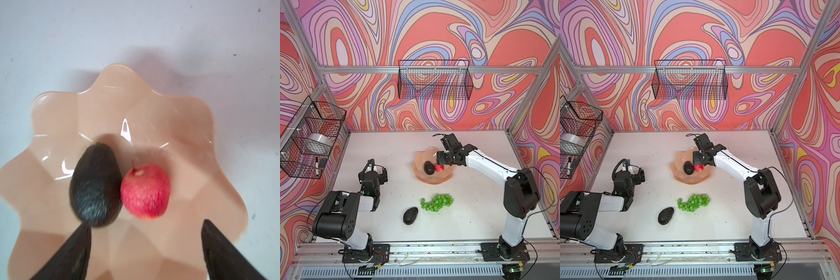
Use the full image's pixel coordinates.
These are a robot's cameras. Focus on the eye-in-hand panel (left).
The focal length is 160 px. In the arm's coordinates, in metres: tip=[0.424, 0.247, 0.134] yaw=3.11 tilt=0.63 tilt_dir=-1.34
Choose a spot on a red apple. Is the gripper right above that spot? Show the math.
Red apple: at (145, 191)
Where the gripper would land: (157, 202)
Gap right in the picture ≈ -0.011 m
Gap up in the picture ≈ 0.009 m
Picture right, in the arm's axes = (cos(yaw), sin(yaw)) = (cos(3.11), sin(3.11)) = (-1.000, 0.032)
Picture up, in the arm's axes = (-sin(yaw), cos(yaw)) = (-0.032, -1.000)
Move = gap right * picture right + gap up * picture up = -0.011 * (-1.000, 0.032) + 0.009 * (-0.032, -1.000) = (0.011, -0.009) m
Target = tip + move = (0.424, 0.247) + (0.011, -0.009) = (0.435, 0.238) m
Distance to move = sqrt(0.011^2 + (-0.009)^2) = 0.014 m
Lined up (within 0.02 m)? 0.014 < 0.02, so yes
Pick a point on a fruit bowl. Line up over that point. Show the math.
Fruit bowl: at (207, 116)
Where the gripper would land: (157, 202)
Gap right in the picture ≈ 0.049 m
Gap up in the picture ≈ 0.075 m
Picture right, in the arm's axes = (cos(yaw), sin(yaw)) = (cos(3.11), sin(3.11)) = (-1.000, 0.032)
Picture up, in the arm's axes = (-sin(yaw), cos(yaw)) = (-0.032, -1.000)
Move = gap right * picture right + gap up * picture up = 0.049 * (-1.000, 0.032) + 0.075 * (-0.032, -1.000) = (-0.051, -0.073) m
Target = tip + move = (0.424, 0.247) + (-0.051, -0.073) = (0.373, 0.174) m
Distance to move = sqrt((-0.051)^2 + (-0.073)^2) = 0.089 m
Lined up before moving (within 0.02 m)? 0.089 >= 0.02, so no
